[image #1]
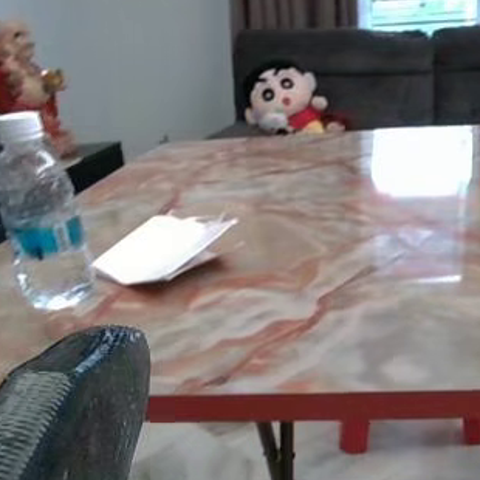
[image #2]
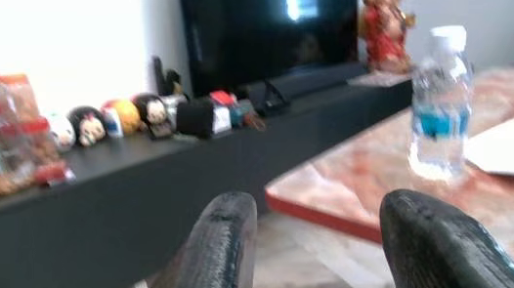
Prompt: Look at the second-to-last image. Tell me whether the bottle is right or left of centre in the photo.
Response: left

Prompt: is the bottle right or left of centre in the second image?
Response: right

